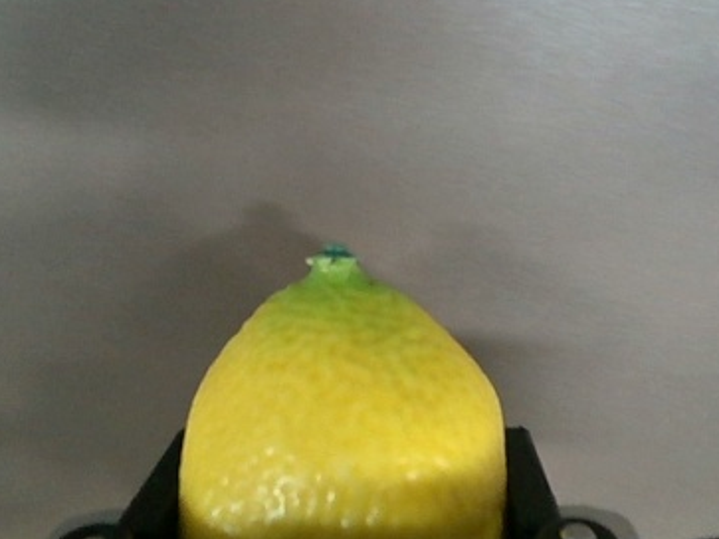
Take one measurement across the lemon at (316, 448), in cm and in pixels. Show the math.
Real span ≈ 5.3 cm
Opposite edges: (183, 448), (502, 448)
Span in the image = 502 − 183 = 319 px
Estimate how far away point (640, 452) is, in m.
0.19
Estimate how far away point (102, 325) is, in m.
0.17
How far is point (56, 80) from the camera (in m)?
0.16
